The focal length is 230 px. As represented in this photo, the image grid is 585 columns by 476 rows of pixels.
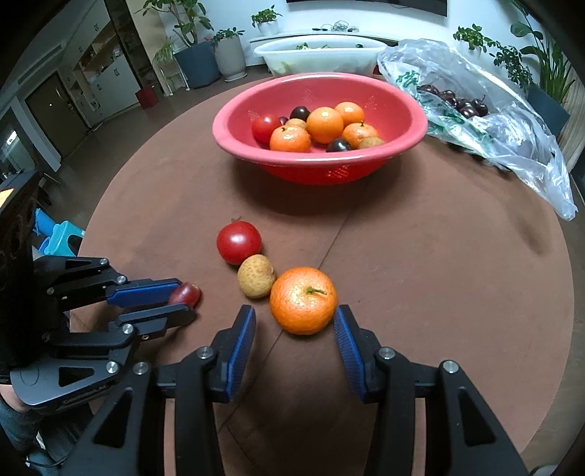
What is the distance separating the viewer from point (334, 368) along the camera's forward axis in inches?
4.71

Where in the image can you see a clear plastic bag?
(512, 147)

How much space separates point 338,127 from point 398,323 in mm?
180

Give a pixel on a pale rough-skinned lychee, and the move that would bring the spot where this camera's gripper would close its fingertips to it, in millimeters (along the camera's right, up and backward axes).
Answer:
(255, 275), offset (-24, 23, -2)

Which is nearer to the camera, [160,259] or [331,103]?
[160,259]

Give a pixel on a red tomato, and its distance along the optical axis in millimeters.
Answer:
[238,242], 141 millimeters

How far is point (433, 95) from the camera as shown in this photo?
0.167 m

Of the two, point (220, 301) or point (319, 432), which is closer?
point (319, 432)

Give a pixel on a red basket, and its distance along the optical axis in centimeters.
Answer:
(402, 110), 16.3 centimeters

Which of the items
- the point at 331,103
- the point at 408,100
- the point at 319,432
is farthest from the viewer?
the point at 331,103

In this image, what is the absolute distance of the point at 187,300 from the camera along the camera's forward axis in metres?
0.142

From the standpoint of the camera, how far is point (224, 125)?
168mm

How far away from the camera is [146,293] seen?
13.4cm

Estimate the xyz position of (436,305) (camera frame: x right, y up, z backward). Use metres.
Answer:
(0.096, -0.035, -0.126)

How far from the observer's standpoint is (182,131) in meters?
0.299

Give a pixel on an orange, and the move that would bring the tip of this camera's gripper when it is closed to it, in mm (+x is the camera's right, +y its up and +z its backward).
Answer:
(304, 300), offset (5, 12, 13)

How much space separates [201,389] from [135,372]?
30 millimetres

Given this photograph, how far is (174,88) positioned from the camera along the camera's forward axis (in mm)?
1960

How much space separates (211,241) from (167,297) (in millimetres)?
60

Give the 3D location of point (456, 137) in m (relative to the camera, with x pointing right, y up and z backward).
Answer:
(0.164, 0.117, -0.157)

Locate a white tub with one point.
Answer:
(318,55)

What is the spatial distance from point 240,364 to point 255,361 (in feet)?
0.150

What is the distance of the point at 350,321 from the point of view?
10.3 centimetres
